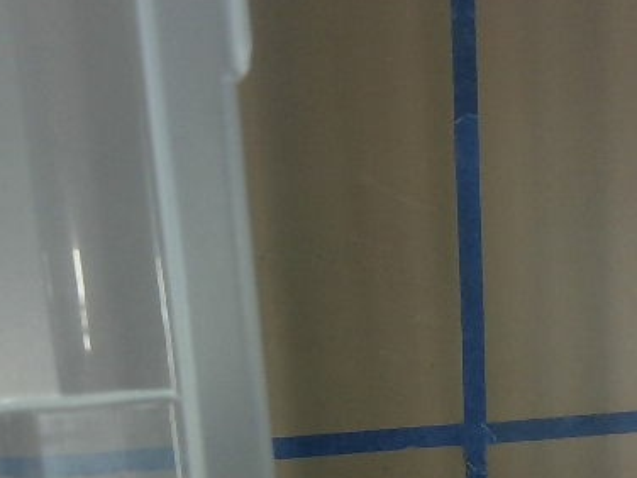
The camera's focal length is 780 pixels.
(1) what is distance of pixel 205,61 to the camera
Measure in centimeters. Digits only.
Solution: 31.7
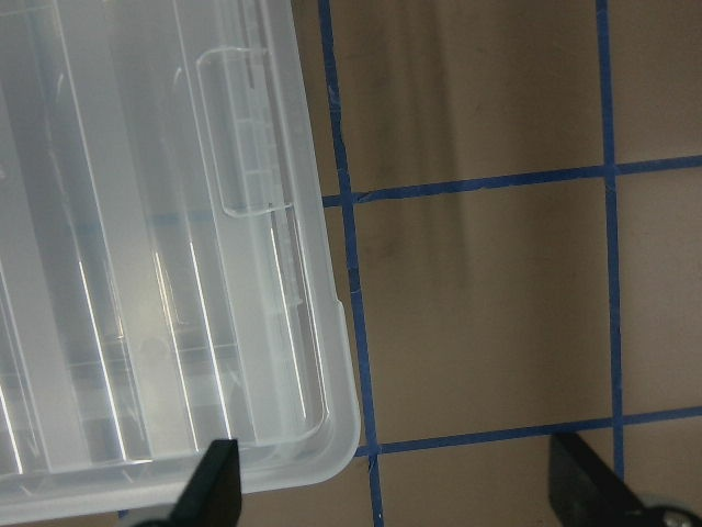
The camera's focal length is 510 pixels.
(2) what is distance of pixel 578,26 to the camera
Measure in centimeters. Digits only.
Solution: 43.7
